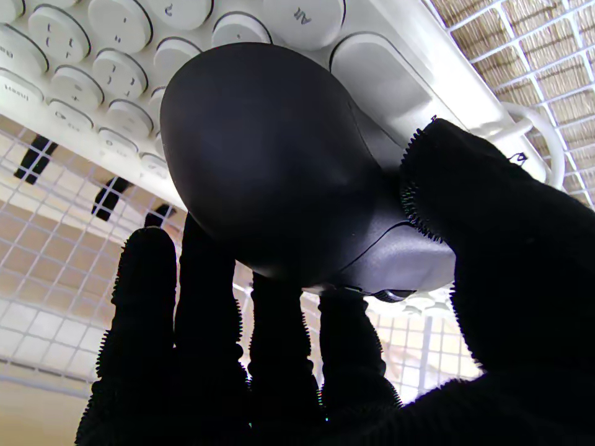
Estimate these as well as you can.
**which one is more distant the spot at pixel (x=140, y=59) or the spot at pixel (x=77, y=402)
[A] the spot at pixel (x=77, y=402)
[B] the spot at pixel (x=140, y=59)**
[A] the spot at pixel (x=77, y=402)

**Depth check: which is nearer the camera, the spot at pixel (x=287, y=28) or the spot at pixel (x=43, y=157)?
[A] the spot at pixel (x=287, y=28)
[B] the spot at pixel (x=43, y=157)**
[A] the spot at pixel (x=287, y=28)

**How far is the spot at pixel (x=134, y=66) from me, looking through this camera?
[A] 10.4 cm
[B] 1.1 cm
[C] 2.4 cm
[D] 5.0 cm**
[A] 10.4 cm

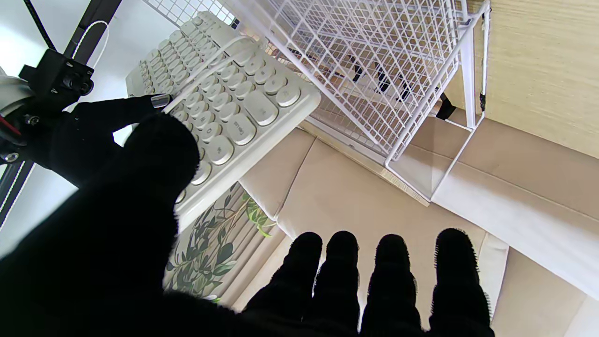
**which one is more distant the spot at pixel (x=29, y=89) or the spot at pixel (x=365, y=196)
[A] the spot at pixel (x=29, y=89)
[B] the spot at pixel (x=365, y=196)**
[B] the spot at pixel (x=365, y=196)

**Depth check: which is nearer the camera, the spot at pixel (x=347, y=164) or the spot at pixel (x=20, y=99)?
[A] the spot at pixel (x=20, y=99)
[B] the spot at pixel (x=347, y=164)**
[A] the spot at pixel (x=20, y=99)

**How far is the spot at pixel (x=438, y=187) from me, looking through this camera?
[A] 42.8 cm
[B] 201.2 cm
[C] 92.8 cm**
[A] 42.8 cm

